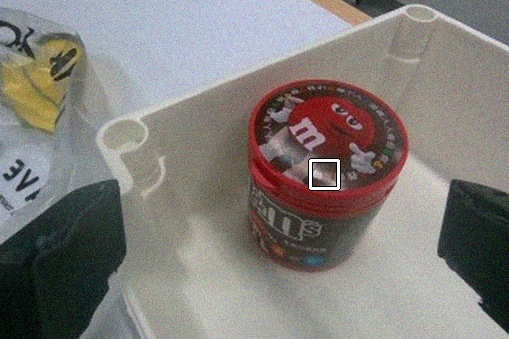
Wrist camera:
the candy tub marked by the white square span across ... 5cm
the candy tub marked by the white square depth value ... 12cm
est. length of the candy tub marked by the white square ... 9cm
